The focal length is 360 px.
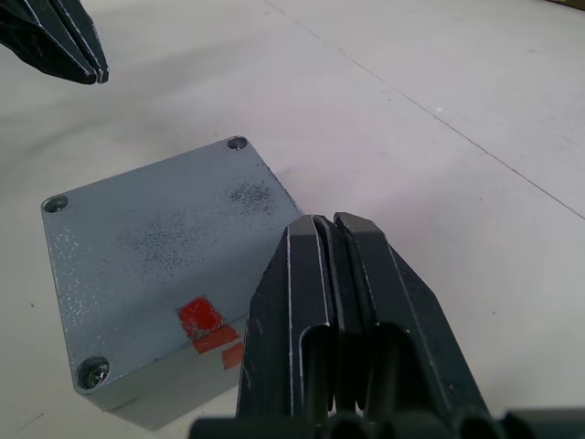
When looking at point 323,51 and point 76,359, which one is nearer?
point 76,359

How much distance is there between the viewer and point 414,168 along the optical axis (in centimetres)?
21.9

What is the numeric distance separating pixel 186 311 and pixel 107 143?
0.618ft

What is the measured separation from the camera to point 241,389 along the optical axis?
0.187ft

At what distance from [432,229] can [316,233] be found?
0.426 ft

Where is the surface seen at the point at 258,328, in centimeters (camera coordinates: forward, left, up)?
(6.1, 0.6, -1.9)

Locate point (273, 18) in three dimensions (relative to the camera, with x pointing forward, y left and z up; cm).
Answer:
(35.6, 2.0, 20.1)

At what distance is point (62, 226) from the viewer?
114 millimetres

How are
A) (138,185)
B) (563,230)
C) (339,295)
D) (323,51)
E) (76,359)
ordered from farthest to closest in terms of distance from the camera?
(323,51) → (563,230) → (138,185) → (76,359) → (339,295)

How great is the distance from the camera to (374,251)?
0.231ft

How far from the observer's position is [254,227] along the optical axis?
0.377ft

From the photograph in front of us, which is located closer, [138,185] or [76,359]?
[76,359]

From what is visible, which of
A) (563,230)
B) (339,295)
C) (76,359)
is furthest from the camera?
(563,230)

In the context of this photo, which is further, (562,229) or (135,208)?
(562,229)

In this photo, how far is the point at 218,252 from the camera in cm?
10.9

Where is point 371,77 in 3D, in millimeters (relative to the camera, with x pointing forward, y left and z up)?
(288, -64, 114)

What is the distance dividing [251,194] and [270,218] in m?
0.013

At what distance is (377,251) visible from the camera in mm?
70

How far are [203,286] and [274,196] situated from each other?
40 mm

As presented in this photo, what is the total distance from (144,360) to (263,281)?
0.042 m

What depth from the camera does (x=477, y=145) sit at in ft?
0.774

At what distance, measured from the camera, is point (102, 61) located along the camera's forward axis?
0.123 meters

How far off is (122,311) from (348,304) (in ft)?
0.218
